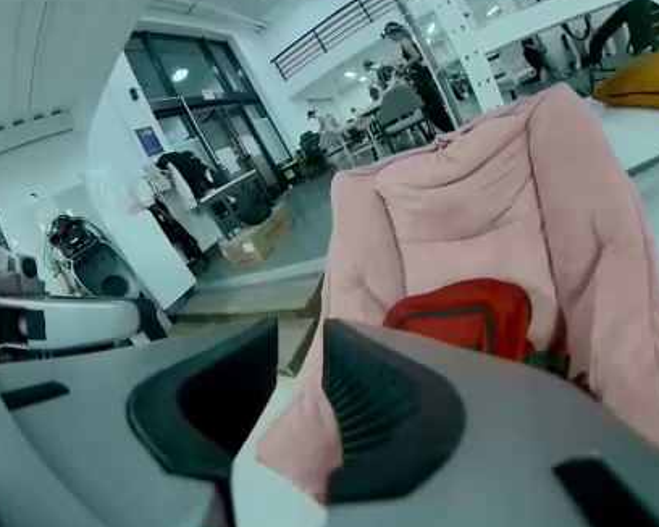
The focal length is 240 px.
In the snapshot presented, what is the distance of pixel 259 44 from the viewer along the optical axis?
453.2cm

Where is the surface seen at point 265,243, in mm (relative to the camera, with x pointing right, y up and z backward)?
(-583, 174, -2199)

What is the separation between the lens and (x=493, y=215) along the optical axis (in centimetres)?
46.9

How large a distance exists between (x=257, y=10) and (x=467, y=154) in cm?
699.8

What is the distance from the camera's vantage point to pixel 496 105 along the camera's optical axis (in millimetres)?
393

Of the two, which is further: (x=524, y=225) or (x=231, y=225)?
(x=231, y=225)

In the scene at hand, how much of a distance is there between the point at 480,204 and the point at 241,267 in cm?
211.7

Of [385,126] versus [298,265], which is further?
[385,126]

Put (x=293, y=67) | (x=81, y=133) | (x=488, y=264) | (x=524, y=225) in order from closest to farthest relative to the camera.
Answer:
(x=524, y=225), (x=488, y=264), (x=81, y=133), (x=293, y=67)

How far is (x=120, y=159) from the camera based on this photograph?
2145 millimetres

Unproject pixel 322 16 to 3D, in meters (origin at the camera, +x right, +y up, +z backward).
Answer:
(0.005, 5.740, -3.941)

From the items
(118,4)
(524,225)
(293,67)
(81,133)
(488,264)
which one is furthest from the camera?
(293,67)

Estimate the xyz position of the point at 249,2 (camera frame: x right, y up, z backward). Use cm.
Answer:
(-170.2, 583.1, -334.2)

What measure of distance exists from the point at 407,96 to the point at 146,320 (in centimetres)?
251.0

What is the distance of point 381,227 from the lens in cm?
61.6

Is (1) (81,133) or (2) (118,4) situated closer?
(2) (118,4)

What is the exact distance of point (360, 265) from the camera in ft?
1.943

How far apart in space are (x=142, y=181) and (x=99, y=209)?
665 mm

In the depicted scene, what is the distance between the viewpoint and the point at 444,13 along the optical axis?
0.304 meters

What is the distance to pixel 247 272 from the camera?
2.073 metres

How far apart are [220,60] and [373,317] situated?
20.554 ft

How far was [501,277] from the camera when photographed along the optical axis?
47.7 centimetres

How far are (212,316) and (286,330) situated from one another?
85.1cm
